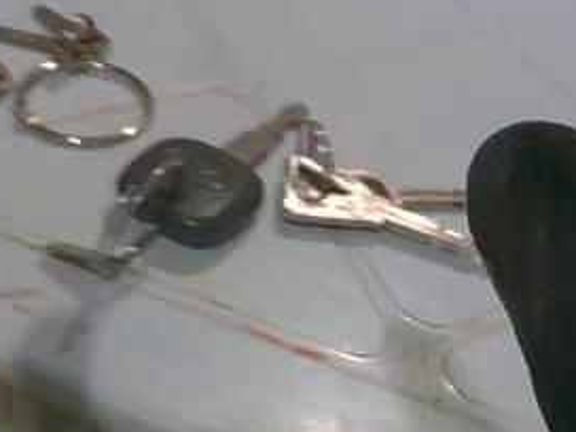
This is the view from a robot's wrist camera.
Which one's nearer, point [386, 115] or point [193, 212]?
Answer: point [193, 212]
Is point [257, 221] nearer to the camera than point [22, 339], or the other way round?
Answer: point [22, 339]
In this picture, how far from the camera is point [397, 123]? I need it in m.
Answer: 0.26 m
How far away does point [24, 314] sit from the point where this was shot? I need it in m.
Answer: 0.18 m
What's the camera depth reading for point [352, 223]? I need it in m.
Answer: 0.22 m
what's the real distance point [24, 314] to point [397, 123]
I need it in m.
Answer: 0.13 m
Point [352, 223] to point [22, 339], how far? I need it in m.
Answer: 0.09 m
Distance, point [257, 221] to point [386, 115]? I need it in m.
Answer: 0.07 m
